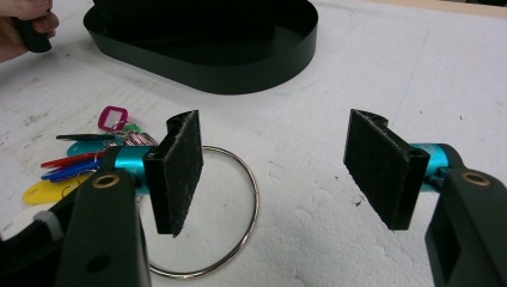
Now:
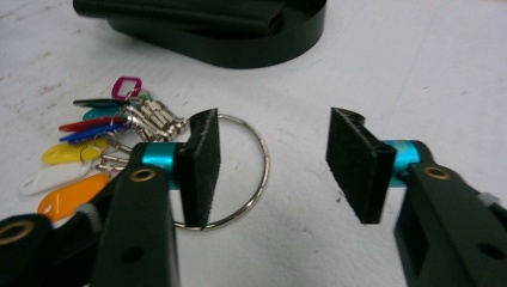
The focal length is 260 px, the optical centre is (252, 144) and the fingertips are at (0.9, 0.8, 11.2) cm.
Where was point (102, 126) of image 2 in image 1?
[85, 163]
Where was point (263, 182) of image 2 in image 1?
[255, 217]
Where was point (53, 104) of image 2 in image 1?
[38, 136]
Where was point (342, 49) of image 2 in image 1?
[335, 71]
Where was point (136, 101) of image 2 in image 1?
[122, 134]
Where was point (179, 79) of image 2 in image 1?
[167, 107]
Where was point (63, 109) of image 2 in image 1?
[48, 141]
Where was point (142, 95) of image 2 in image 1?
[129, 126]
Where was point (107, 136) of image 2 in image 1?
[91, 173]
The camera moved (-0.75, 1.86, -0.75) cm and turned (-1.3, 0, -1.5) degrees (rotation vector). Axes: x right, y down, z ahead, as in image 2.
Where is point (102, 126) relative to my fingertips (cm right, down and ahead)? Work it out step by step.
In image 1: (85, 163)
Lens distortion: small
With the camera's turn undone = (85, 163) rotated by (1.3, 0, 1.5) degrees = (85, 153)
Shift in y = 153 - 126 = 27 px
Pixels from centre = 153 - 144 = 9 px
Depth = (focal length * move down - pixels from centre * move ahead) / shift = (260 * 1.86 - 9 * (-0.75)) / 27 = (483.6 - (-6.75)) / 27 = 490.35 / 27 = 18.2 cm
Right of the camera = (x - centre x) * depth / focal length = (102 - 252) * 18.2 / 260 = -10.5 cm
Down from the camera = (y - centre y) * depth / focal length = (126 - 144) * 18.2 / 260 = -1.3 cm
Offset = (right, down, depth) - fingertips = (-10.5, -1.3, 18.2) - (0.9, 0.8, 11.2) = (-11.4, -2.1, 7.0) cm
Would the fingertips close on that exact spot? no
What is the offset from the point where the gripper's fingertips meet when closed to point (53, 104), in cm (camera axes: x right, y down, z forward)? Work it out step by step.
In image 1: (38, 136)
Lens distortion: small
With the camera's turn undone = (38, 136) rotated by (1.3, 0, 1.5) degrees = (38, 124)
Shift in y = 124 - 104 = 20 px
Pixels from centre = 124 - 144 = -20 px
Depth = (focal length * move down - pixels from centre * move ahead) / shift = (260 * 1.86 - (-20) * (-0.75)) / 20 = (483.6 - 15) / 20 = 468.6 / 20 = 23.4 cm
Right of the camera: about -18.1 cm
Down from the camera: about -3.6 cm
Offset = (right, down, depth) - fingertips = (-18.1, -3.6, 23.4) - (0.9, 0.8, 11.2) = (-19.0, -4.4, 12.2) cm
Would the fingertips close on that exact spot? no
